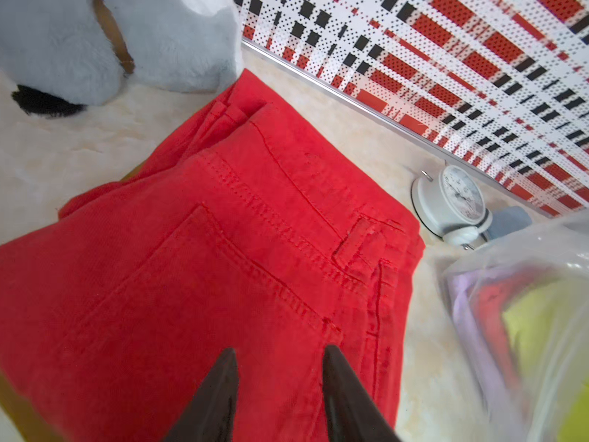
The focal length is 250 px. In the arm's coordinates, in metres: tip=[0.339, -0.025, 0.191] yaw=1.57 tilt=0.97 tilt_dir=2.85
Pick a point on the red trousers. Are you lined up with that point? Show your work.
Red trousers: pixel (251, 249)
Where the gripper would land if lowered straight down: (242, 354)
Offset right in the image ≈ 0.004 m
Offset up in the image ≈ 0.060 m
Image right, in the arm's axes = (cos(yaw), sin(yaw)) = (cos(1.57), sin(1.57)) = (0.001, 1.000)
Image up, in the arm's axes = (-sin(yaw), cos(yaw)) = (-1.000, 0.001)
Move = offset right × image right + offset up × image up = 0.004 × (0.001, 1.000) + 0.060 × (-1.000, 0.001) = (-0.060, 0.004) m
Target = tip + move = (0.339, -0.025) + (-0.060, 0.004) = (0.279, -0.021) m
Length of the move = √((-0.060)² + 0.004²) = 0.060 m
Lined up (within 0.02 m)? 0.060 ≥ 0.02, so no
